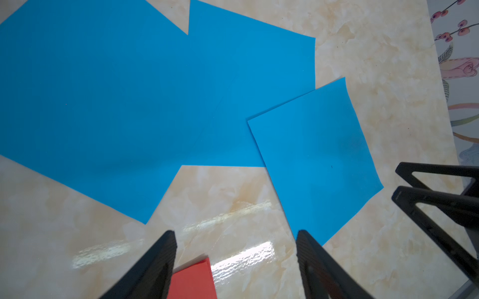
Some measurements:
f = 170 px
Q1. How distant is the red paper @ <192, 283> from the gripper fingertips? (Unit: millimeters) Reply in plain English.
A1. Straight-line range from the fingertips to the red paper @ <192, 283>: 129 mm.

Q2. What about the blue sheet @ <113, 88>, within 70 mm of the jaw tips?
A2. no

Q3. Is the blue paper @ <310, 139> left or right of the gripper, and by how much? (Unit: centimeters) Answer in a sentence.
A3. The off-center distance of the blue paper @ <310, 139> from the gripper centerline is 10.6 cm right.

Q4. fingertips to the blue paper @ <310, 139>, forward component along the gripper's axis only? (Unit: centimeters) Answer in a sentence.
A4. Measured along the approach axis, the fingertips are short of the blue paper @ <310, 139> by 16.1 cm.

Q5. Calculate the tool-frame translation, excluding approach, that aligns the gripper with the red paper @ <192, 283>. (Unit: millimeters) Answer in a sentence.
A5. To center the red paper @ <192, 283> on the tool axis, the gripper moves 48 mm left and 115 mm down.

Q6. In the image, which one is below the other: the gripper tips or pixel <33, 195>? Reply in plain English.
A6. The gripper tips appear below pixel <33, 195> in the image.

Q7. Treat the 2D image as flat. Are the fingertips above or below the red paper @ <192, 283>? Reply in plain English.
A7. The fingertips appear above the red paper @ <192, 283> in the 2D image.

